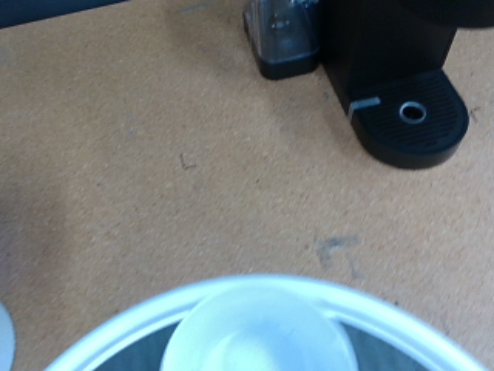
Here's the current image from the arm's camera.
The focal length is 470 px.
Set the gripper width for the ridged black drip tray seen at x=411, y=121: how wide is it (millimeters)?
117 millimeters

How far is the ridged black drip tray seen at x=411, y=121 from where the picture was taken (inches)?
20.2 inches

